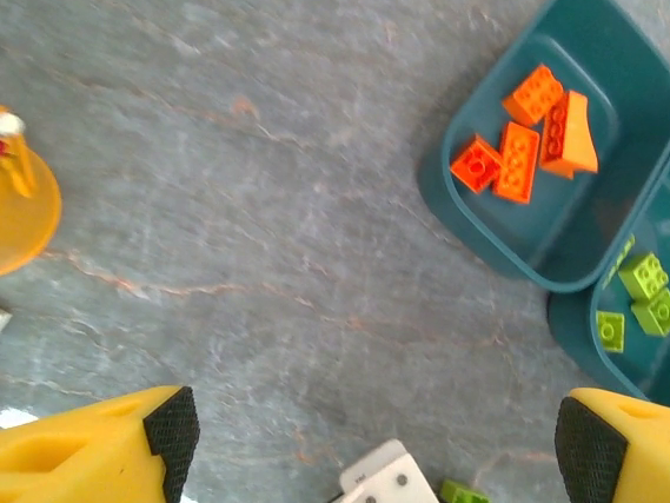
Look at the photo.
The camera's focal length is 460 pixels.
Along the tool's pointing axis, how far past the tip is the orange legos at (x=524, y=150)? 32.7cm
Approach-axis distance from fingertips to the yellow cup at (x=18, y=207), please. 16.1cm
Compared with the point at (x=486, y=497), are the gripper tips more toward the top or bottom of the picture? Top
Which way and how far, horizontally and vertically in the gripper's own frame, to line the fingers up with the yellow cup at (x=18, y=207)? Left: 19.7cm, then down: 2.2cm
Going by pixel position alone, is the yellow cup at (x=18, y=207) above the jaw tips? Yes
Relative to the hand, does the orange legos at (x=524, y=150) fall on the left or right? Right
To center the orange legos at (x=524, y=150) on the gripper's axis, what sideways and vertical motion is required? Right: 12.7cm, then down: 3.4cm
